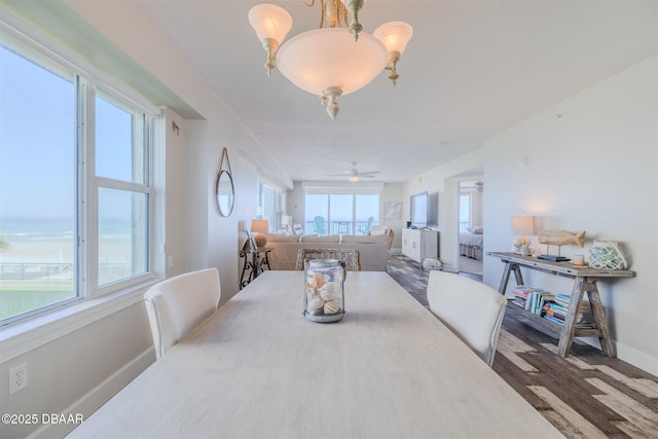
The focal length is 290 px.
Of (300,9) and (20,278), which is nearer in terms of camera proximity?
(20,278)

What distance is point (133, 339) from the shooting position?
1972mm

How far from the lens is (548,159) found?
3182 millimetres

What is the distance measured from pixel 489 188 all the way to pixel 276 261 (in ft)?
11.9

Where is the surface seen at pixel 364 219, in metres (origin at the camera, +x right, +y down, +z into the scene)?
(1.23, 0.00, 9.89)

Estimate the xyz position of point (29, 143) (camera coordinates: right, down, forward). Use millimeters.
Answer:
(-1448, -368, 1380)

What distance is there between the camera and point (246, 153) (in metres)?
4.03

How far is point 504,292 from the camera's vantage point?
3.45 meters

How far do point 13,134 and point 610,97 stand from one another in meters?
4.10

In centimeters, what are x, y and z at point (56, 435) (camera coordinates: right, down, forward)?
(-134, 106, 140)

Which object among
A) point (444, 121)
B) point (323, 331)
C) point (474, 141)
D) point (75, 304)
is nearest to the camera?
point (323, 331)

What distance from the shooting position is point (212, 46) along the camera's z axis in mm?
2029

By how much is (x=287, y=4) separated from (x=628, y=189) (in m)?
2.95

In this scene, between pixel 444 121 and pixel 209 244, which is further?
pixel 444 121

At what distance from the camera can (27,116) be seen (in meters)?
1.37

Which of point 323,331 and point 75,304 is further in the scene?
point 75,304

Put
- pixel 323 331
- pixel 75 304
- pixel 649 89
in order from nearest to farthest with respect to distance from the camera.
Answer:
pixel 323 331 → pixel 75 304 → pixel 649 89

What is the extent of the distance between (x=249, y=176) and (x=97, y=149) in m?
3.30

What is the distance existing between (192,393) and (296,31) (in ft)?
6.69

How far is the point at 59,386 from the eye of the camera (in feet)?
4.69

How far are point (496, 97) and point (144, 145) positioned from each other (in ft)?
10.6

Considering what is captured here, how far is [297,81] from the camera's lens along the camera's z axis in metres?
1.28

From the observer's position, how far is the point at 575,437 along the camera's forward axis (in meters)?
1.54
